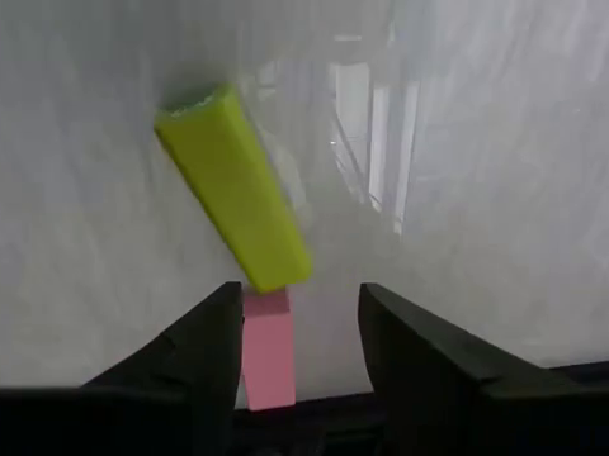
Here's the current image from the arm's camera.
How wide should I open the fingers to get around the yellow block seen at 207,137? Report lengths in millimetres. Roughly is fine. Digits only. 25
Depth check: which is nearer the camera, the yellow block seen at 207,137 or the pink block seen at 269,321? yellow block
